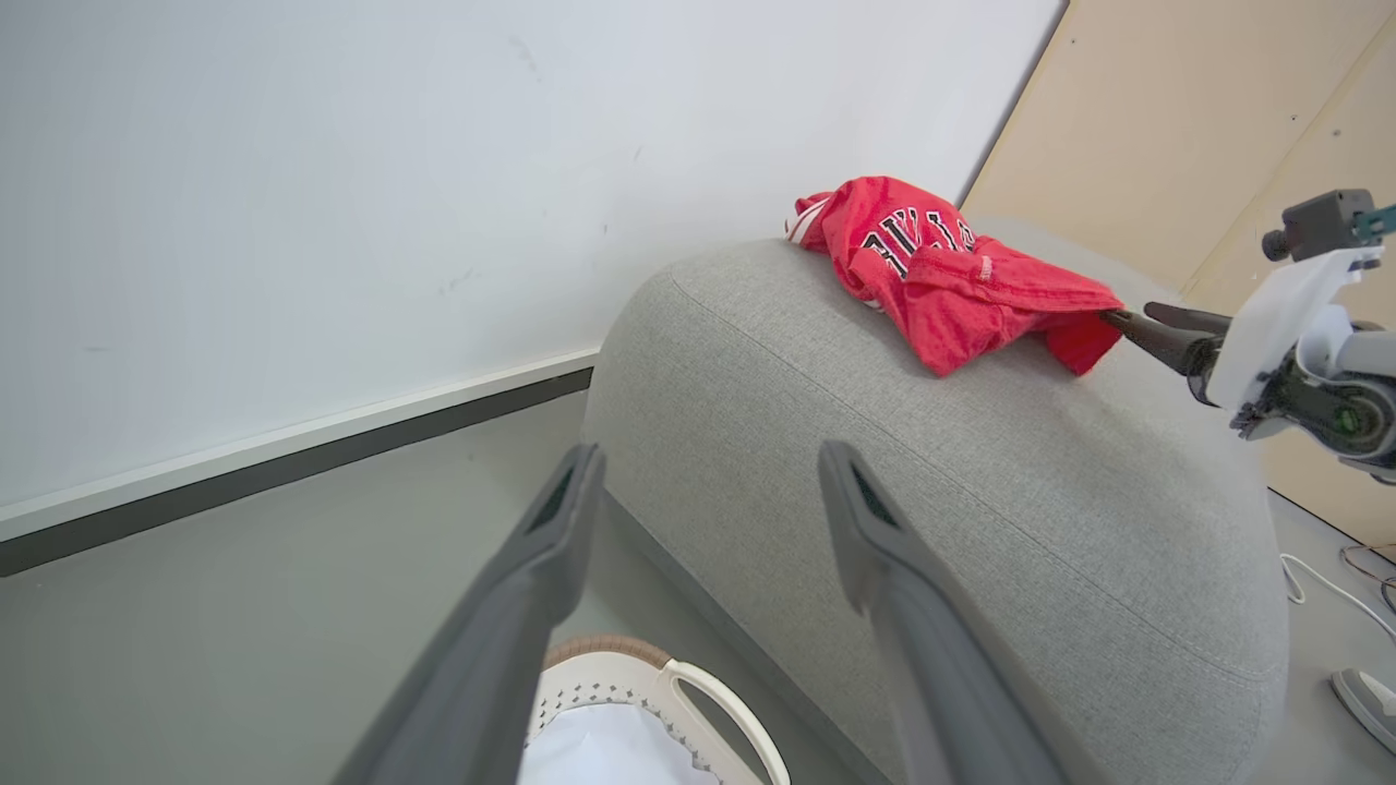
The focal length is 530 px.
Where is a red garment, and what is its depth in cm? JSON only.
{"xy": [966, 292], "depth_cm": 39.2}
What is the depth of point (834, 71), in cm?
83.2
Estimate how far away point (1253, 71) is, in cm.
116.5
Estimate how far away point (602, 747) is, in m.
0.406
